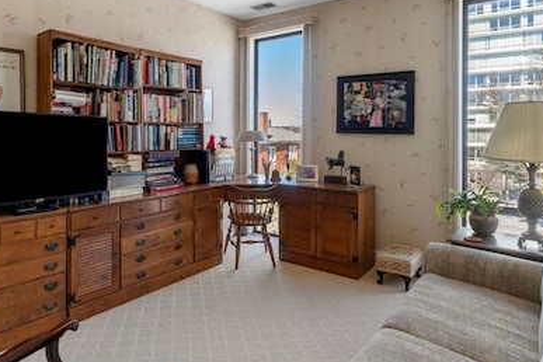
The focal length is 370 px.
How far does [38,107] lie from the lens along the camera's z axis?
2586 millimetres

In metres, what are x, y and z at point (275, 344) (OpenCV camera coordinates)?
(0.00, 0.99, 2.48)

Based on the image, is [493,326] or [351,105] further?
[351,105]

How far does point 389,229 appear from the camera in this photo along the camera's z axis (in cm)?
391

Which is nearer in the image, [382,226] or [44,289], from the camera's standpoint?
[44,289]

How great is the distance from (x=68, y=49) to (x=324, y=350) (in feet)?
8.89

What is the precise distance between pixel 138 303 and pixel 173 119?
5.39ft

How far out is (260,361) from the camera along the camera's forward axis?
2.30 m

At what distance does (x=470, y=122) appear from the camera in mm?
3537

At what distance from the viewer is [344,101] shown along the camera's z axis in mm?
3975

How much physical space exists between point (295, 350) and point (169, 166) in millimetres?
1916

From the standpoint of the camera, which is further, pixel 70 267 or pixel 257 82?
pixel 257 82

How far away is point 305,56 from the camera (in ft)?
13.5

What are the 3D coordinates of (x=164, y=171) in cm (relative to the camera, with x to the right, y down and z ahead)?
(-102, -10, 345)

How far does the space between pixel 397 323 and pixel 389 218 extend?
224cm

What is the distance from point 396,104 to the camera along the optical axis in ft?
12.2

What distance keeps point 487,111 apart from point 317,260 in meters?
2.00

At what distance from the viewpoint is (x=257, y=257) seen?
405cm

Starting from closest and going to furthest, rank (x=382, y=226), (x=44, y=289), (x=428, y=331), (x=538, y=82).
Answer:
1. (x=428, y=331)
2. (x=44, y=289)
3. (x=538, y=82)
4. (x=382, y=226)

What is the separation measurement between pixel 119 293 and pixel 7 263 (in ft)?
2.86

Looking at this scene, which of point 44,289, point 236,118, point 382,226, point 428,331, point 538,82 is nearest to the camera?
point 428,331

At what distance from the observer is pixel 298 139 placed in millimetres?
4407

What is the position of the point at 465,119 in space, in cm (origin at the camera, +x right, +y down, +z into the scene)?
(170, -57, 354)
